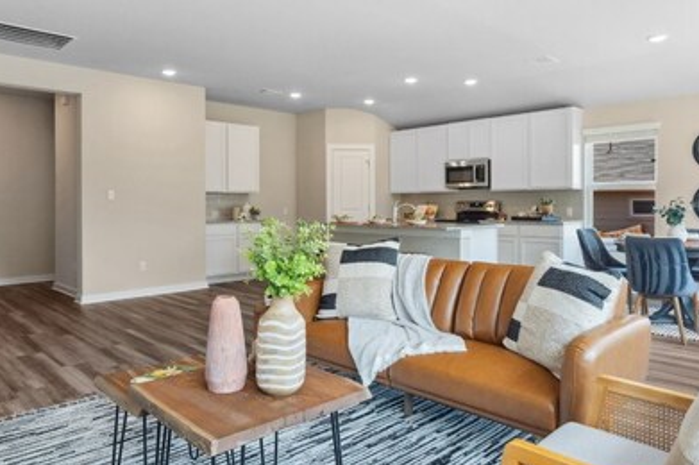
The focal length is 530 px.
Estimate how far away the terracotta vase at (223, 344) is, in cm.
181.0
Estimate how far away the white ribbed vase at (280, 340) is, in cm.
177.4
